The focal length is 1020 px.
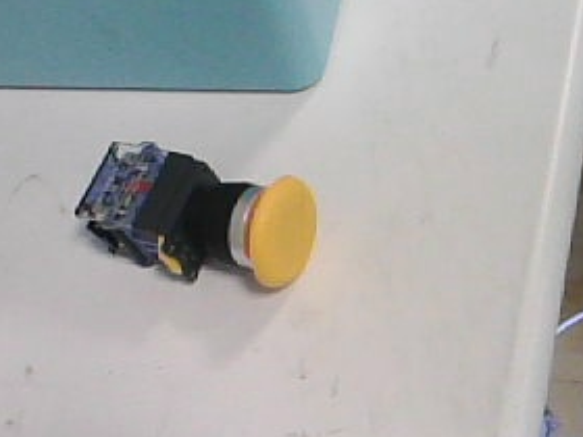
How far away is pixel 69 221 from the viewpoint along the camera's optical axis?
0.396m

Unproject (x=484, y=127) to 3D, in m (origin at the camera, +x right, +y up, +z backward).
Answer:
(0.068, 0.032, -0.358)

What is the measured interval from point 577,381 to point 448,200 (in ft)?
2.540

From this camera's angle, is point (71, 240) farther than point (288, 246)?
Yes

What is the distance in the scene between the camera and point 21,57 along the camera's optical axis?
41.2 centimetres

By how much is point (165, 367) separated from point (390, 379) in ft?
0.258

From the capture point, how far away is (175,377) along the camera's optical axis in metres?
0.349

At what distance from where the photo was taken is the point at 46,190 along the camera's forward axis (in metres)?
0.406

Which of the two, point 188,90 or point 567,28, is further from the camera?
point 188,90

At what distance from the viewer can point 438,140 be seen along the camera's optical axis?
36.2 cm

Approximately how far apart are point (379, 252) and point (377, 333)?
0.030m

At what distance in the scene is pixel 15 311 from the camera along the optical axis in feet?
1.255

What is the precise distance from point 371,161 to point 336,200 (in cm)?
1.9

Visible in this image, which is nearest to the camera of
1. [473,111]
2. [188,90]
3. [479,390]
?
[479,390]

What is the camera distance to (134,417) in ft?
1.135

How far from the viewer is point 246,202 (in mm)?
336

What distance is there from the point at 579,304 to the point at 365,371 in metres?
0.829

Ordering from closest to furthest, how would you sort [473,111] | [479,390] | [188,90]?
[479,390] → [473,111] → [188,90]

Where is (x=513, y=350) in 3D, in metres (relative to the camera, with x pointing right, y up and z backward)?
(0.070, -0.042, -0.316)

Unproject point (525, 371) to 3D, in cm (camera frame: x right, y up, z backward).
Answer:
(7.3, -4.8, -31.1)

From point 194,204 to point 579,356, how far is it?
0.814 meters

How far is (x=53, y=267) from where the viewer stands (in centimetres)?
38.7
